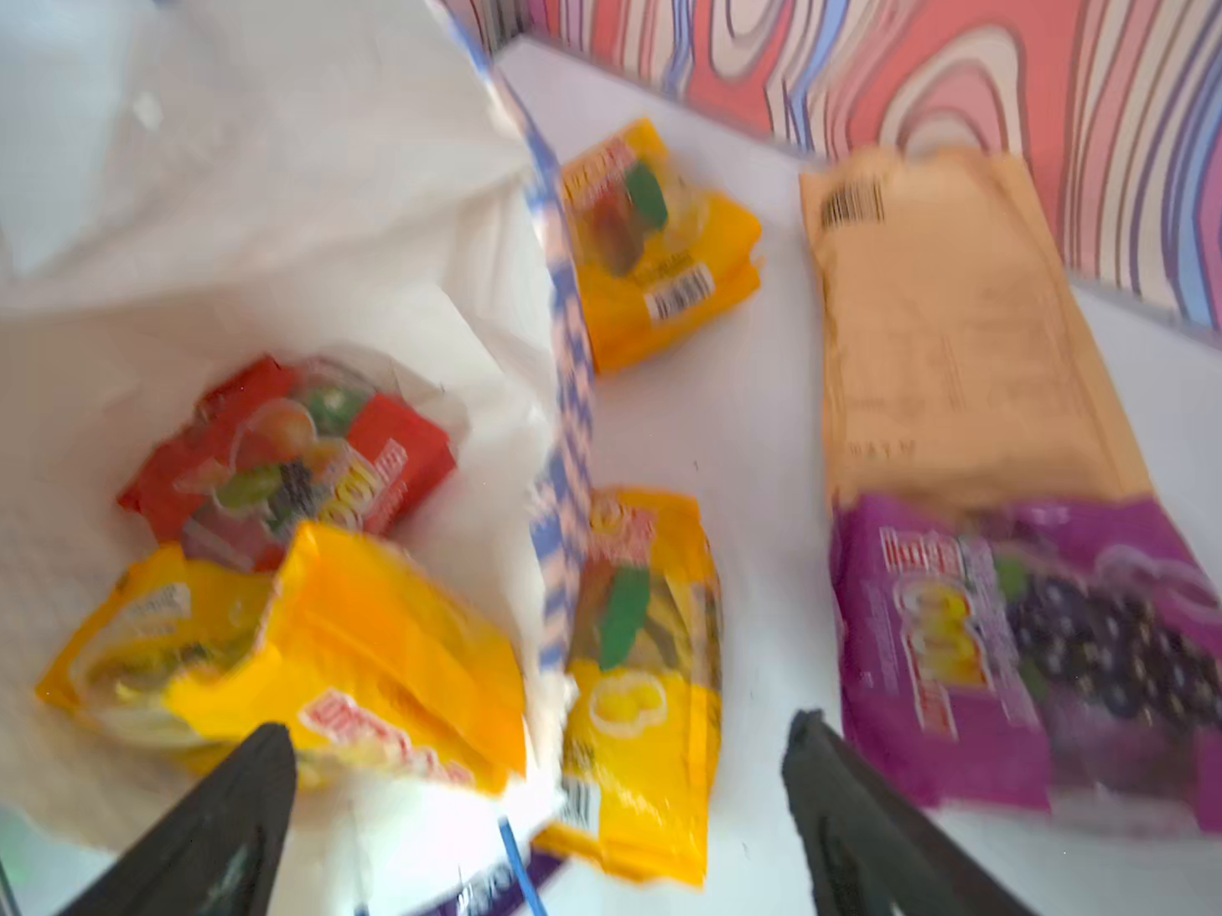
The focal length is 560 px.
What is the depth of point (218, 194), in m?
0.15
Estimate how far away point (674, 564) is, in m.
0.29
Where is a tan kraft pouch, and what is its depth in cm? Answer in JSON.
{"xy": [973, 406], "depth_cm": 34.4}
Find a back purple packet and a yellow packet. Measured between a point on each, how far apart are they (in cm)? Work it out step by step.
Back purple packet: pixel (1045, 672), depth: about 22.5 cm
Yellow packet: pixel (643, 658), depth: about 26.3 cm
Difference across the image: about 15.4 cm
Depth difference = 26.3 - 22.5 = 3.8 cm
Straight-line distance = sqrt(difference across the image^2 + depth difference^2) = sqrt(15.4^2 + 3.8^2) = 15.9 cm
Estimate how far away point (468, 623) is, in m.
0.23
